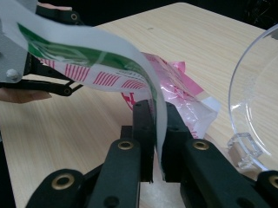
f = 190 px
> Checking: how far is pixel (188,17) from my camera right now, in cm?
54.5 cm
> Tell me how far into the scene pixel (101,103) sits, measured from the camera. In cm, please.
30.4 cm
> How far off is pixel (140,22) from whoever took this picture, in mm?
528 mm
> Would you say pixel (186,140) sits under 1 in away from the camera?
nope
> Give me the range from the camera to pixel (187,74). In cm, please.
35.2 cm
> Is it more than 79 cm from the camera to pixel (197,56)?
nope
